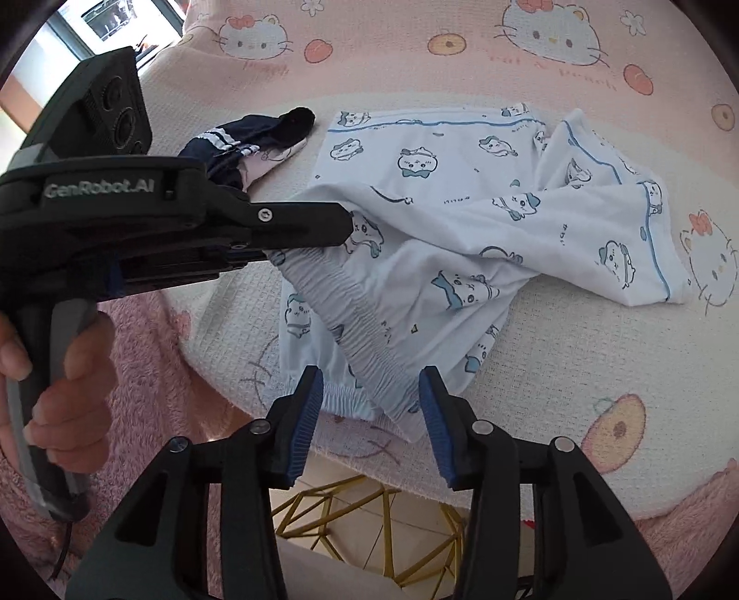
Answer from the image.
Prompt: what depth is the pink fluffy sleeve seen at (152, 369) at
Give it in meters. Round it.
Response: 0.22 meters

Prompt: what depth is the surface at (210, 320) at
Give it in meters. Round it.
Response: 0.27 meters

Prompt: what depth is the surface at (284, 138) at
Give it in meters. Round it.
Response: 0.32 meters

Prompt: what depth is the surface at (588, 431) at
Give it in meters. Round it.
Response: 0.14 meters

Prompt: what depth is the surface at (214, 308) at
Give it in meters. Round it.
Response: 0.28 meters

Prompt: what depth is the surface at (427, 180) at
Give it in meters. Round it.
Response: 0.25 meters

